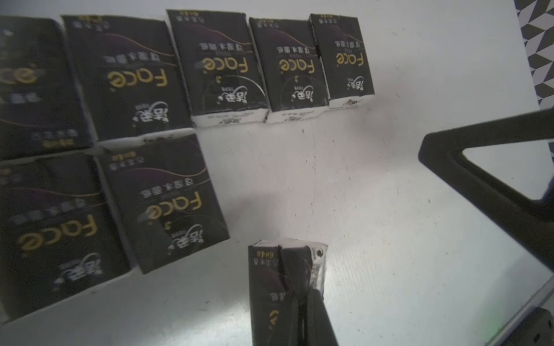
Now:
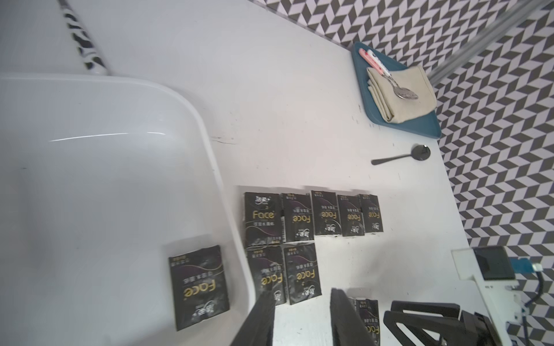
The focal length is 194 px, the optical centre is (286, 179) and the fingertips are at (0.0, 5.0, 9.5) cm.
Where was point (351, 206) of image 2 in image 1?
[289, 40]
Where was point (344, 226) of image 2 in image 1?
[273, 88]
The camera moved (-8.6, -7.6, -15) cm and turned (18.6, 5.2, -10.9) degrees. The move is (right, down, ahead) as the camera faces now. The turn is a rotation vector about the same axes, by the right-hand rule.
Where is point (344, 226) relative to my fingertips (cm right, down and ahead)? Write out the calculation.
In image 1: (273, 88)
Lens distortion: small, but non-square pixels can throw off triangulation
Estimated depth ≈ 30.3 cm
Right of the camera ≈ 9.0 cm
Down from the camera ≈ 6.8 cm
Offset = (right, down, depth) − fingertips = (9.0, 6.8, 30.3) − (0.0, 5.0, 9.5) = (9.0, 1.8, 20.8) cm
If I closed now, would that point be between the fingertips? no
